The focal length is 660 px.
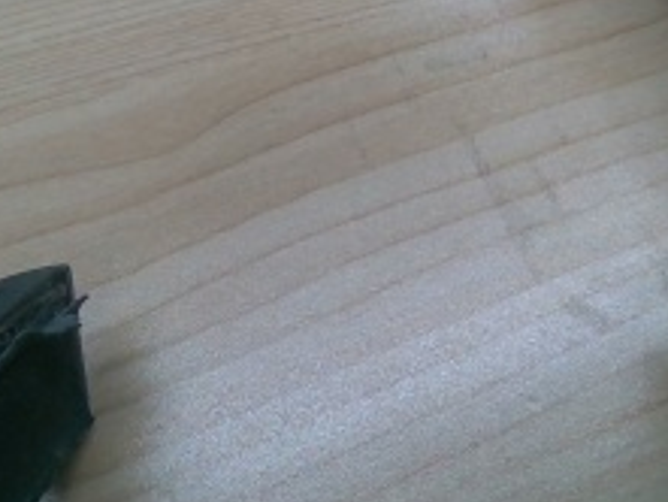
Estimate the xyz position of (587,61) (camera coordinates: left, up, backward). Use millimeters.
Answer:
(-49, 37, -127)

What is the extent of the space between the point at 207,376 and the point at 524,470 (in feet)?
0.16

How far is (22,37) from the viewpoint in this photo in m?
0.13

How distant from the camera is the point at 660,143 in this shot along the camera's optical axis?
0.12 meters

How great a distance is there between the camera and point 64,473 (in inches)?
3.80

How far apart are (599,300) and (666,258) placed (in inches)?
0.57

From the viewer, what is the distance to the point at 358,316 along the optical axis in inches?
4.17

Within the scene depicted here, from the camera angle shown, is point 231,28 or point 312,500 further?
point 231,28

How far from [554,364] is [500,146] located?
0.04 m

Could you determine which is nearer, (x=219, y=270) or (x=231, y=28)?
(x=219, y=270)

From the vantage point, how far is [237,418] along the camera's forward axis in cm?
10.0

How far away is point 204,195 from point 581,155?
0.222ft

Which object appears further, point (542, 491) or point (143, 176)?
point (143, 176)

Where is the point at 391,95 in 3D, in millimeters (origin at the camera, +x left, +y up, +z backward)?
(-11, 29, -124)

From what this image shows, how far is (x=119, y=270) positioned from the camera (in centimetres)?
11.0

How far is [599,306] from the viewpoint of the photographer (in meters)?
0.11

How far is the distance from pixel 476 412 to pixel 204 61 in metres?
0.08

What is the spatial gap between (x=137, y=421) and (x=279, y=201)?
4.3 centimetres

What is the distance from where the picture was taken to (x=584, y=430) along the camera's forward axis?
0.10 m

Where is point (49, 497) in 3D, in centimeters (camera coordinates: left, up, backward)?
(4.2, -3.6, -9.5)

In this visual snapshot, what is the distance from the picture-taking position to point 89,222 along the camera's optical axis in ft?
0.37
